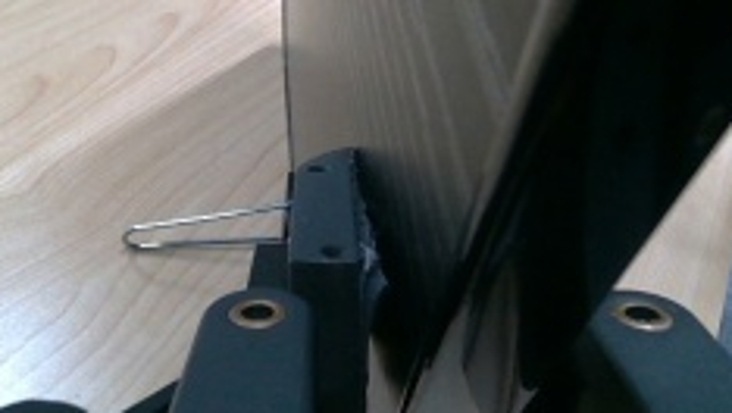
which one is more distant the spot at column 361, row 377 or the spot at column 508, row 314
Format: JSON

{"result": "spot at column 361, row 377"}

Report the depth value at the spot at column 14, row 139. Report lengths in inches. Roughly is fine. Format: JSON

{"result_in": 11}

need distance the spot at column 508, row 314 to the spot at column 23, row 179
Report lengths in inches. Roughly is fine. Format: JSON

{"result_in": 10}

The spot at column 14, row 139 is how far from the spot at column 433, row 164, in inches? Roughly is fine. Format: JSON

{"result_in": 10}

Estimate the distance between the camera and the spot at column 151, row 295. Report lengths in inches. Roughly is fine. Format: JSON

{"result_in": 11}

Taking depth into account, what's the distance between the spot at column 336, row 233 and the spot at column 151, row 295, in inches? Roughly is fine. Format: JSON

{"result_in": 8}

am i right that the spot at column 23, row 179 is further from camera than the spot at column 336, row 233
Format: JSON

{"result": true}

